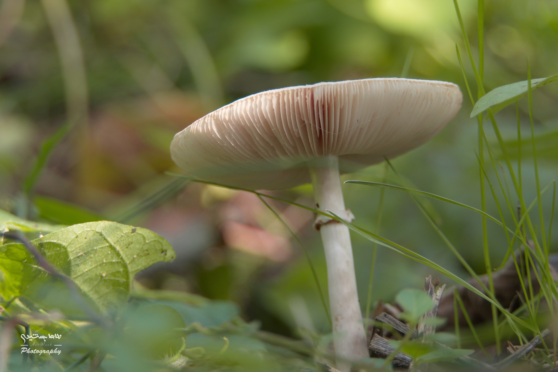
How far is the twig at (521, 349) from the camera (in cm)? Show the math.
Opposite edges: (495, 368), (550, 330)
True size ≈ 2.1 cm
Apparent size = √((550 - 495)² + (368 - 330)²) = 67 px
Focal length ≈ 2380 px
Depth = focal length × true size / apparent size = 2380 × 2.1 / 67 = 74.6 cm
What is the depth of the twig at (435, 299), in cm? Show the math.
Opposite edges: (430, 275), (420, 335)
True size ≈ 1.9 cm
Apparent size = √((430 - 420)² + (335 - 275)²) = 61 px
Depth = focal length × true size / apparent size = 2380 × 1.9 / 61 = 74.1 cm
